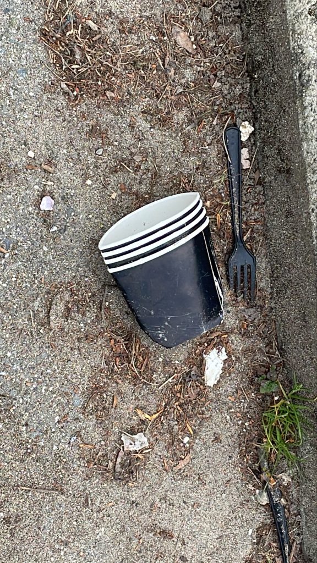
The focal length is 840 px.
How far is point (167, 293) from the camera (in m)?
0.73
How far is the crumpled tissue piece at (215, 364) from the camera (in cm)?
79.9
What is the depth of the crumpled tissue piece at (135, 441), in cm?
78.9
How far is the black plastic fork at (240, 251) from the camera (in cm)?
79.7
